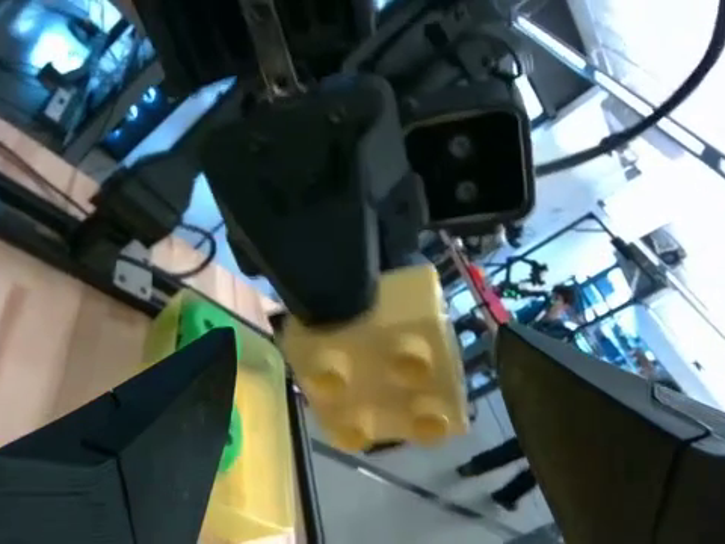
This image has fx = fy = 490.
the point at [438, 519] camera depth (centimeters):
285.3
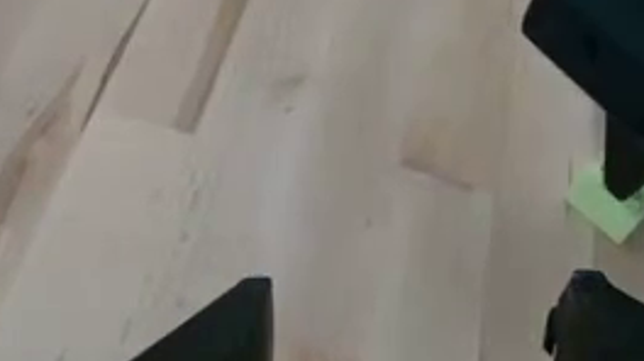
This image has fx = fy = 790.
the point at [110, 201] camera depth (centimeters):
31.2
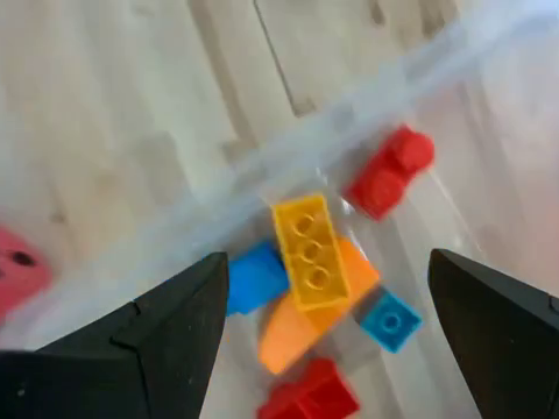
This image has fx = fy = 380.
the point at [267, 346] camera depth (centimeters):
24.7
